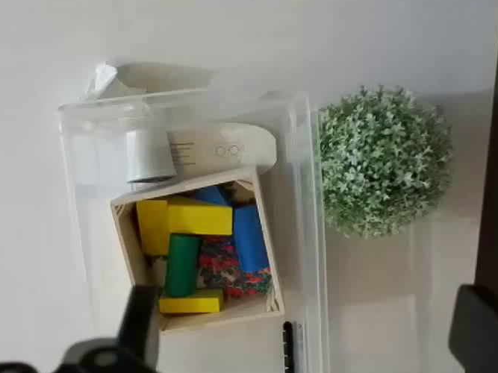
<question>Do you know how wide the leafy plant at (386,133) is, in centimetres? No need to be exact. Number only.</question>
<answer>10</answer>
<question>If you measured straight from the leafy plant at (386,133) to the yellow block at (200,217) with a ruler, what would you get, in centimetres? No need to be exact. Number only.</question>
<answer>18</answer>
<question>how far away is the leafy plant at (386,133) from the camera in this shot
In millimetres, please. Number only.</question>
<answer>411</answer>
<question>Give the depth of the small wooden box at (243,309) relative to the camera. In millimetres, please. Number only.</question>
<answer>516</answer>
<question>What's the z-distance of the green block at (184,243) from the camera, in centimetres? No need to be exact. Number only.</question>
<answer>52</answer>
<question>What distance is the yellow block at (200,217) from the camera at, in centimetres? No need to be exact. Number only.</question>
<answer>51</answer>
